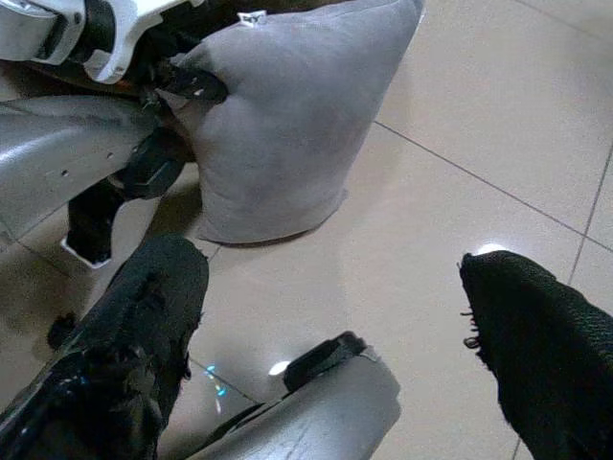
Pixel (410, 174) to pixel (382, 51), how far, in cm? 35.6
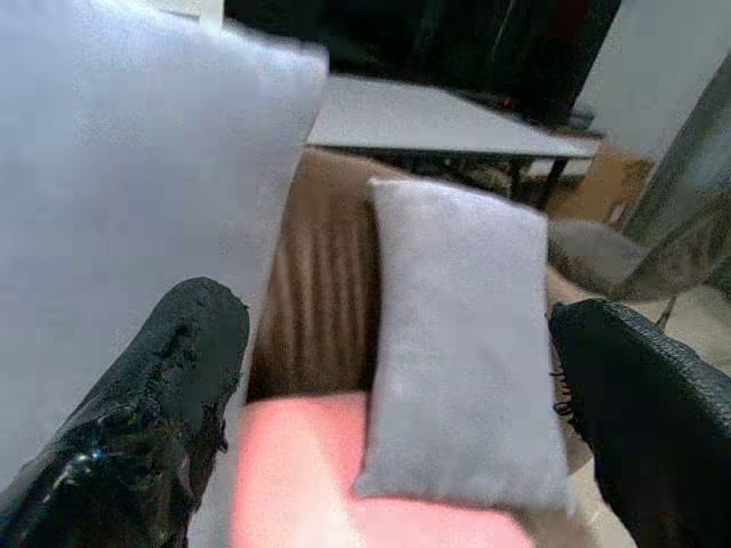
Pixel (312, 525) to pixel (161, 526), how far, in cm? 41.7
